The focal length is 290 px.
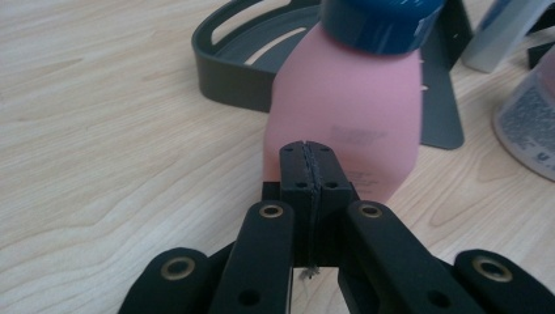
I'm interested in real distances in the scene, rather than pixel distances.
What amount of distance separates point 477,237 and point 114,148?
9.82 inches

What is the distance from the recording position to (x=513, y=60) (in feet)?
0.98

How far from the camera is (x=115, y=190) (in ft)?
0.59

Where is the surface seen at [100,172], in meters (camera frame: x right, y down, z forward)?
(-0.118, 0.010, 0.187)

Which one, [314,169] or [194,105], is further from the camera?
[194,105]

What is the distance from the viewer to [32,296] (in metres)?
0.14

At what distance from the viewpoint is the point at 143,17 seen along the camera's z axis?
0.29m

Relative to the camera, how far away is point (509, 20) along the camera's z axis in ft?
0.79

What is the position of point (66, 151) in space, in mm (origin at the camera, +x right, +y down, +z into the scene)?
(-146, -4, 195)

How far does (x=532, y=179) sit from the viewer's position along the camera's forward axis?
20.9cm

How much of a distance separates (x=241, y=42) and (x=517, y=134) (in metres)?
0.24

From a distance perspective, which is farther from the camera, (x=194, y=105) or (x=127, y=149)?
(x=194, y=105)

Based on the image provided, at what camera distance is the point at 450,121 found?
0.775ft

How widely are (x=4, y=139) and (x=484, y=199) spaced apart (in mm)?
337

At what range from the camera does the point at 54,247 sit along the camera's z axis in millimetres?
158

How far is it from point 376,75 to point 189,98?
0.17 meters

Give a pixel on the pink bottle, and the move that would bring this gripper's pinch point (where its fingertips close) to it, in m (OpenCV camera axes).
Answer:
[347,111], offset (0.019, -0.026, 0.003)

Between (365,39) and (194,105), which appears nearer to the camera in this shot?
(365,39)
